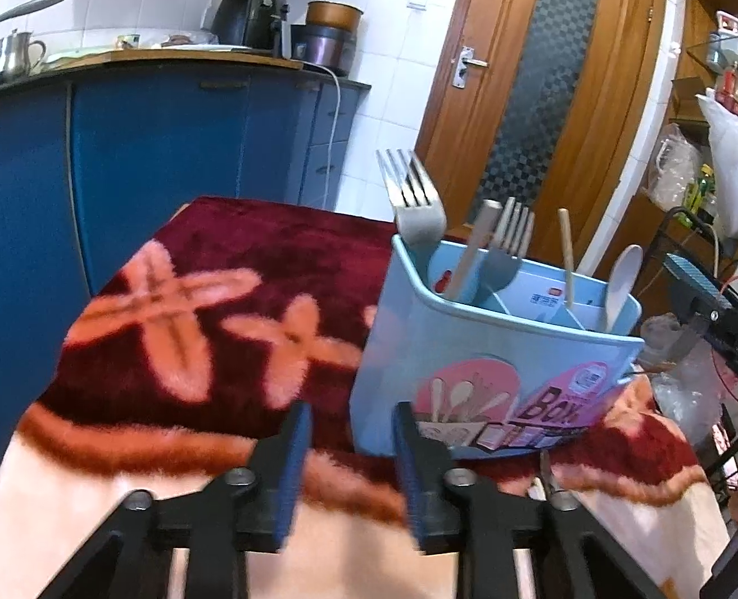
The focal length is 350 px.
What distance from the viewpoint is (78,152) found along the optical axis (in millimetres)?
357

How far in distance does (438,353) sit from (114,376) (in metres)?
0.186

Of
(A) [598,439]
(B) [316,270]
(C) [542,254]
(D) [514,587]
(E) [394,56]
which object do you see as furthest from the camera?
(C) [542,254]

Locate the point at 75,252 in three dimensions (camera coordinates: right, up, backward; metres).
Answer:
(-0.494, 0.089, -0.428)

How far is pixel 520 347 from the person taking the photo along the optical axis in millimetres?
136

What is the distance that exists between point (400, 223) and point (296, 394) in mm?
116

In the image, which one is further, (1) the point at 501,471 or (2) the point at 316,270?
(2) the point at 316,270

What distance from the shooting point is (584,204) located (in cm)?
121.5

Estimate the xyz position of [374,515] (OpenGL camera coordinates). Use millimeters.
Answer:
(3, -105, -146)

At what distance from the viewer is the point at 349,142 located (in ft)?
4.735

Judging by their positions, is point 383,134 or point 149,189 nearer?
point 149,189

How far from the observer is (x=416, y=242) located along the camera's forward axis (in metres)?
0.166

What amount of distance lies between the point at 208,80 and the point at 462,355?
2.372ft

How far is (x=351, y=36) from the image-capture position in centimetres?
107.4

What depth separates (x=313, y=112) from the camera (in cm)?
102.9

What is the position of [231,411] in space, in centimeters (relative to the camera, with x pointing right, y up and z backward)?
(-7.7, -6.3, -17.8)

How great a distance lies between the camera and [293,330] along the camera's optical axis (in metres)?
0.240

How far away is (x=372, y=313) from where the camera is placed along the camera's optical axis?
0.280 metres

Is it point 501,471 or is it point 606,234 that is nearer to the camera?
point 501,471

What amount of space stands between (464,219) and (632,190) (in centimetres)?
76.1

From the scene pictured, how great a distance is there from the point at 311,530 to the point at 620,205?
1.571 metres

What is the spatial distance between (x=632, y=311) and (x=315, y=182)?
4.082 feet

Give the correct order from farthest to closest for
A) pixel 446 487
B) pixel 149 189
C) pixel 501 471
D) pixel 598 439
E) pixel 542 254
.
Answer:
pixel 542 254, pixel 149 189, pixel 598 439, pixel 501 471, pixel 446 487
